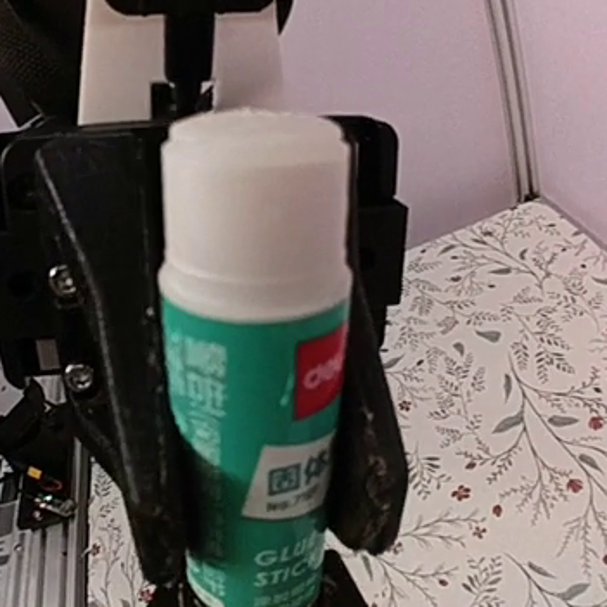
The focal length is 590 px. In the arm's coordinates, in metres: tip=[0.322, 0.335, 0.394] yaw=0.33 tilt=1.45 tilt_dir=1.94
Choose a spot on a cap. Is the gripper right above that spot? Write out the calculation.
Cap: pixel (255, 180)
Spot straight below the gripper: (255, 575)
Gap right in the image ≈ 0.023 m
Gap up in the image ≈ -0.006 m, after correcting for the viewing angle (in raw pixels, the point is above the landing spot)
Image right, in the arm's axes = (cos(yaw), sin(yaw)) = (cos(0.33), sin(0.33)) = (0.946, 0.324)
Image up, in the arm's axes = (-sin(yaw), cos(yaw)) = (-0.324, 0.946)
Move = gap right × image right + gap up × image up = 0.023 × (0.946, 0.324) + (-0.006) × (-0.324, 0.946) = (0.024, 0.002) m
Target = tip + move = (0.322, 0.335) + (0.024, 0.002) = (0.346, 0.337) m
Length of the move = √(0.024² + 0.002²) = 0.024 m
Lined up (within 0.02 m)? 0.024 ≥ 0.02, so no
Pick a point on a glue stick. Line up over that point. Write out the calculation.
Glue stick: pixel (255, 275)
Spot straight below the gripper: (255, 575)
Gap right in the image ≈ 0.021 m
Gap up in the image ≈ -0.007 m, after correcting for the viewing angle (in raw pixels, the point is above the landing spot)
Image right, in the arm's axes = (cos(yaw), sin(yaw)) = (cos(0.33), sin(0.33)) = (0.946, 0.324)
Image up, in the arm's axes = (-sin(yaw), cos(yaw)) = (-0.324, 0.946)
Move = gap right × image right + gap up × image up = 0.021 × (0.946, 0.324) + (-0.007) × (-0.324, 0.946) = (0.022, 0.000) m
Target = tip + move = (0.322, 0.335) + (0.022, 0.000) = (0.344, 0.335) m
Length of the move = √(0.022² + 0.000²) = 0.022 m
Lined up already (within 0.02 m)? 0.022 ≥ 0.02, so no
